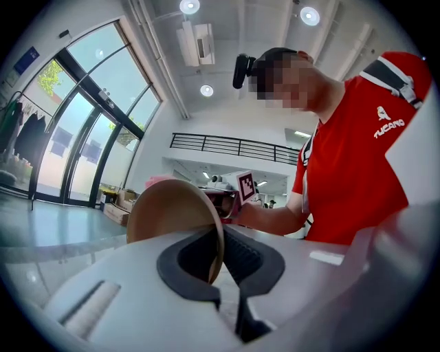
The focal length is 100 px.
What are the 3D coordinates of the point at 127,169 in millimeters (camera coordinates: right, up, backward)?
(-2775, 130, -2671)

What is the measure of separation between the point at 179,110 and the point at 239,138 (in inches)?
120.09

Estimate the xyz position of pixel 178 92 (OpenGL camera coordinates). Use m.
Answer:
(-1.473, 3.117, -3.330)

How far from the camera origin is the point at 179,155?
13.103 ft

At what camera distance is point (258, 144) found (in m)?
3.988

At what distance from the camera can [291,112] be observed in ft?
14.079

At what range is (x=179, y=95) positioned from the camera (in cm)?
345.4

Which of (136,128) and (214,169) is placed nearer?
(136,128)

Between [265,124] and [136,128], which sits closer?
[136,128]

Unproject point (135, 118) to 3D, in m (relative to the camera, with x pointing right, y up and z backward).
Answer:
(-2.555, 1.731, -2.586)

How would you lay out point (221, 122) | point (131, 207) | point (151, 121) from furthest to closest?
point (221, 122) > point (151, 121) > point (131, 207)

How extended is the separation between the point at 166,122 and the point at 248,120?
3524 millimetres

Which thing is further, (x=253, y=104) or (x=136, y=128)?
(x=253, y=104)

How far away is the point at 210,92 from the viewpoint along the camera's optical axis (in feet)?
11.000

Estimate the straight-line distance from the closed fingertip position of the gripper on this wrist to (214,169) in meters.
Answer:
4.899

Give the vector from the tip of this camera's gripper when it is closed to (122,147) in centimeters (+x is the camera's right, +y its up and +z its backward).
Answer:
(-273.9, 79.9, -227.2)

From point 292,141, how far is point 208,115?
457.5 centimetres

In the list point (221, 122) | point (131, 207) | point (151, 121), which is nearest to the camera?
point (131, 207)

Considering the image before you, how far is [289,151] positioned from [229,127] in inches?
109.62

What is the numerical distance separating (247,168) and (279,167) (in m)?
1.245

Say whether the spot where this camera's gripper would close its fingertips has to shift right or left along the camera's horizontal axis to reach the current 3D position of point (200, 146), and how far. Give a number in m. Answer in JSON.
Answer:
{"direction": "left", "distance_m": 0.624}

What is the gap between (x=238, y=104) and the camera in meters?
4.538

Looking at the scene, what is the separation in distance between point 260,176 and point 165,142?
14.487 feet

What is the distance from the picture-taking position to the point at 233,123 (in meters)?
4.295

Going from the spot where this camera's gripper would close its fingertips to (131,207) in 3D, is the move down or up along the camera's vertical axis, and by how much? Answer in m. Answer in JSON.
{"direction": "down", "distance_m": 0.825}

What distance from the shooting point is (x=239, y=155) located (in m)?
3.895

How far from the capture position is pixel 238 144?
403.7 centimetres
